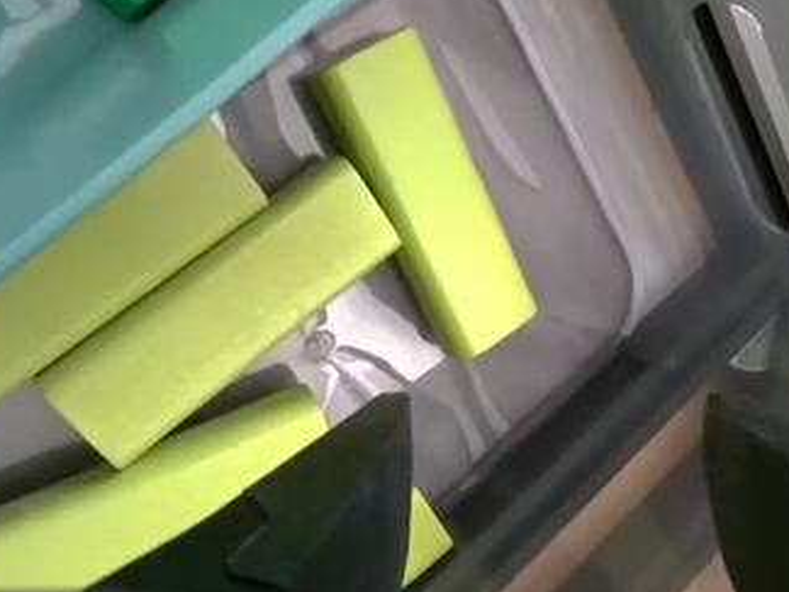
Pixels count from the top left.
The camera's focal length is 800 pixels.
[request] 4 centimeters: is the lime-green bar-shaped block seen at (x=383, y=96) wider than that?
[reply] No.
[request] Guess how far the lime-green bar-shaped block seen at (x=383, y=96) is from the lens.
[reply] 17.7 centimeters.
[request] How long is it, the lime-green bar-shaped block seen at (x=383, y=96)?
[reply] 7.6 centimeters.
